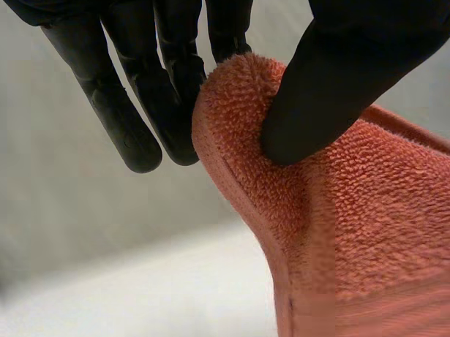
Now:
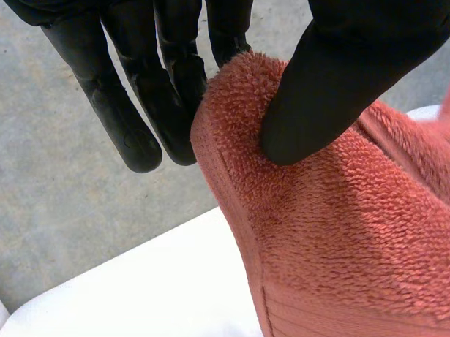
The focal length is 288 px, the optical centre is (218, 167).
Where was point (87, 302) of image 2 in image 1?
[71, 302]
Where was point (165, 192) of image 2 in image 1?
[173, 201]
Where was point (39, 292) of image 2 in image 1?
[29, 281]
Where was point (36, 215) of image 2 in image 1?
[41, 202]
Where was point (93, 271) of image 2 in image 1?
[86, 270]
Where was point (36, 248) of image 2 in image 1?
[35, 235]
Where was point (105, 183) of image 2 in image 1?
[115, 182]
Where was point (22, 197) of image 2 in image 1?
[31, 182]
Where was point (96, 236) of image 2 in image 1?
[96, 234]
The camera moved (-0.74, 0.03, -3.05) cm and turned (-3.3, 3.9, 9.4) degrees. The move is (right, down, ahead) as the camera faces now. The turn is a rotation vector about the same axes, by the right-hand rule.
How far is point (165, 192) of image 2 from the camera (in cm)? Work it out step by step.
Same point in image 1: (173, 201)
Lens distortion: small
With the camera's turn undone = (173, 201) rotated by (3.3, -3.9, -9.4) degrees = (158, 193)
Shift in x = 158 - 165 = -7 px, too small to triangulate
Estimated depth: about 68.4 cm
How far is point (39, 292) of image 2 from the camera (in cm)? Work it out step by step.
Same point in image 1: (29, 281)
Lens distortion: small
With the camera's turn undone = (29, 281) rotated by (3.3, -3.9, -9.4) degrees = (26, 298)
Shift in x = 26 - 39 = -13 px
Pixels from centre = 26 - 218 = -192 px
Depth = (focal length * move right - pixels from centre * move ahead) / shift = (288 * (-0.74) - (-192) * (-3.05)) / (-13) = (-213.12 - 585.6) / (-13) = -798.72 / (-13) = 61.4 cm
